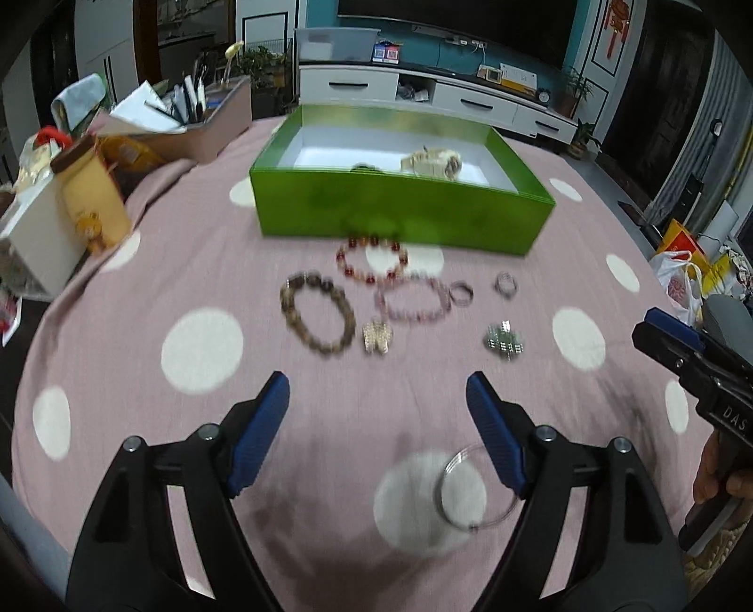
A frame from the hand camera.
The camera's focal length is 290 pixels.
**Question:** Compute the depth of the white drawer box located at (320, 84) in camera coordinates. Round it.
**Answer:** ~137 cm

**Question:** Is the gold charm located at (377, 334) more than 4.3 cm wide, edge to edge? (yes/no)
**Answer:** No

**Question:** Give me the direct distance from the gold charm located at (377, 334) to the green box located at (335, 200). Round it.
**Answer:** ~11 cm

